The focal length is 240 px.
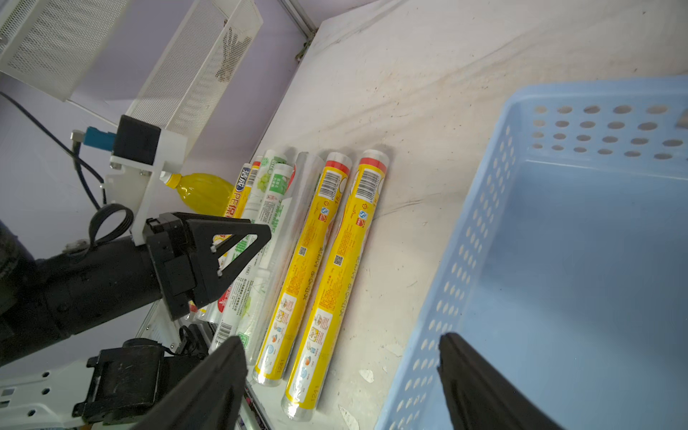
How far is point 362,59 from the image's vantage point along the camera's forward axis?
0.488 m

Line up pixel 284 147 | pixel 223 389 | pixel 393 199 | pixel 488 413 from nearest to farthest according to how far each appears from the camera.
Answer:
pixel 488 413 < pixel 223 389 < pixel 393 199 < pixel 284 147

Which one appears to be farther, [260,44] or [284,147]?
[260,44]

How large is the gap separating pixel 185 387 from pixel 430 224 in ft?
0.868

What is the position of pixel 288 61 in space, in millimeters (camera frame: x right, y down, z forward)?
(-152, -414, 719)

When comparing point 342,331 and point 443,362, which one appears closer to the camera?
point 443,362

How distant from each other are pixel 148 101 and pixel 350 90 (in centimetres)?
41.9

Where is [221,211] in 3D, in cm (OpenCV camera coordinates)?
(-25.4, 0.1, 52.1)

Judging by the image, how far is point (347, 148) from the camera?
0.419 metres

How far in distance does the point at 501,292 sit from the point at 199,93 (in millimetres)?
553

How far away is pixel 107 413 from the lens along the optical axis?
309mm

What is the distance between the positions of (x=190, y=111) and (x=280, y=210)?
10.33 inches

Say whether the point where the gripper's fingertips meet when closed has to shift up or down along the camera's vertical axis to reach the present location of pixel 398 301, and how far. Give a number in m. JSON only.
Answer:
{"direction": "down", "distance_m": 0.046}

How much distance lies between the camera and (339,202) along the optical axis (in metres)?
0.366

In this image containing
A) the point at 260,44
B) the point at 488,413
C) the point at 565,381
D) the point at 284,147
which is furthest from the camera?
the point at 260,44

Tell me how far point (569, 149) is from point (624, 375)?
162mm

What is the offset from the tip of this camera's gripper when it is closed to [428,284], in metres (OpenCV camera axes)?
(0.096, 0.024, 0.166)

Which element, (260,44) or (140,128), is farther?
(260,44)

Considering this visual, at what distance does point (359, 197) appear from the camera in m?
0.316

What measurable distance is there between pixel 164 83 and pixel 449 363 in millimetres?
660

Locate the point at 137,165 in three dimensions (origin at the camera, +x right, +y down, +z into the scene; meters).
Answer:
(-0.168, -0.034, 0.199)

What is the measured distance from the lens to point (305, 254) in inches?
13.39

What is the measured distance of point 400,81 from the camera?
1.316ft

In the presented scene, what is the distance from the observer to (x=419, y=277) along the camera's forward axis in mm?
270

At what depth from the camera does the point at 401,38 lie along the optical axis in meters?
0.439

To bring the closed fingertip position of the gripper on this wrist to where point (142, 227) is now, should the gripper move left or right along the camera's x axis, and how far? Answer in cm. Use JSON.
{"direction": "left", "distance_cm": 16.8}

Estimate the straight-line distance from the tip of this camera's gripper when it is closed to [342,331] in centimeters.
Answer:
22.5
